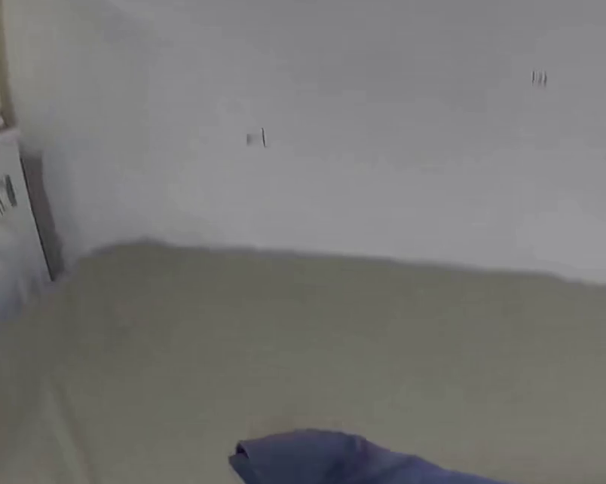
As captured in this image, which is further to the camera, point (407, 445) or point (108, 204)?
point (108, 204)

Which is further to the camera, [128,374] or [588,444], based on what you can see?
[128,374]

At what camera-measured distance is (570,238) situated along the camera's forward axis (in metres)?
0.986

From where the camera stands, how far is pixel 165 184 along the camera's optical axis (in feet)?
3.495

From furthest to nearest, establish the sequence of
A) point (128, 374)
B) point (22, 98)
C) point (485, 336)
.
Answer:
point (22, 98) > point (485, 336) > point (128, 374)

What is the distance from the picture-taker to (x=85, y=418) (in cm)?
51.6

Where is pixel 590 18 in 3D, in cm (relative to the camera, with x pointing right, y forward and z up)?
(65.2, 77.2, 55.1)

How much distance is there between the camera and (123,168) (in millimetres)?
1057

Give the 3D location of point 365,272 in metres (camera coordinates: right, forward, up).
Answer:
(0.142, 0.958, -0.066)

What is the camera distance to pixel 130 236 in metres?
1.135

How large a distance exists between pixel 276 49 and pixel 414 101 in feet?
1.059

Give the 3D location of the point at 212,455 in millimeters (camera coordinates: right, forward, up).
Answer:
(-113, 476, -263)

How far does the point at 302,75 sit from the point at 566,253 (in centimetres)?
79.6

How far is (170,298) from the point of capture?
82.1 centimetres

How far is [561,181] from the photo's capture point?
936 mm

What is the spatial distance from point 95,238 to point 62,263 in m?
0.174

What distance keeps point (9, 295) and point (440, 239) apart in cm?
107.5

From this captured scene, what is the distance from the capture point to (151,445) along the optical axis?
48.3cm

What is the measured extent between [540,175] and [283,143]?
2.037 ft

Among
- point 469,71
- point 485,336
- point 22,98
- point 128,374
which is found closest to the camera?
point 128,374

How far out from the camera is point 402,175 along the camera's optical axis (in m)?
0.990

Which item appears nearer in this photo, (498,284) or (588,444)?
(588,444)

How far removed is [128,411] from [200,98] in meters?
0.724
